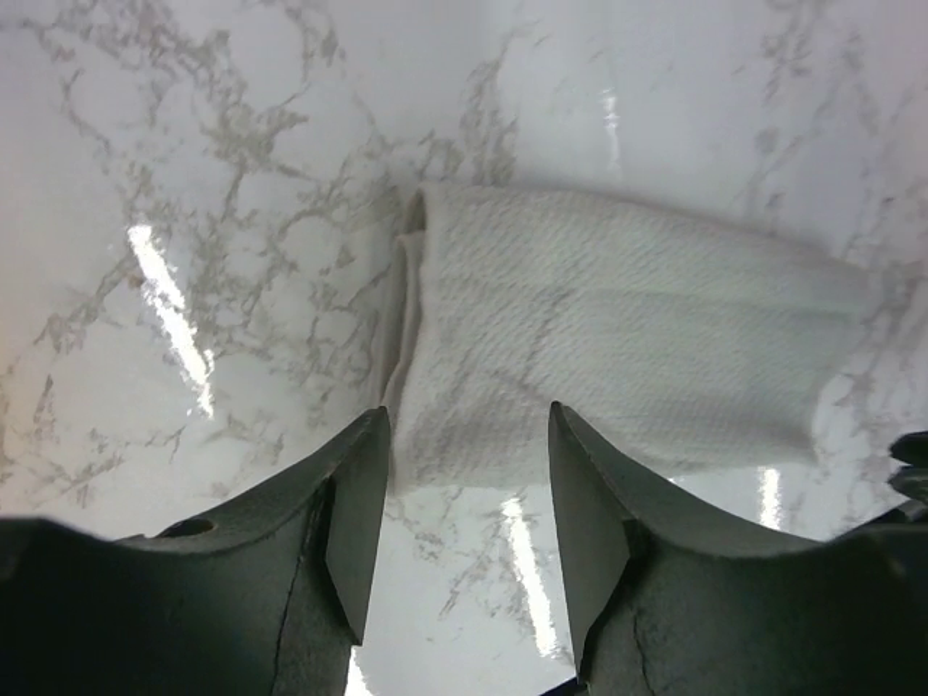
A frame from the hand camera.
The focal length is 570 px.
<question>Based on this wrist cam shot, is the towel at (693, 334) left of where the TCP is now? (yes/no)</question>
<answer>No</answer>
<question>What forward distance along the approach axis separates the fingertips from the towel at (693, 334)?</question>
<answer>Roughly 3.9in ahead of the tips.</answer>
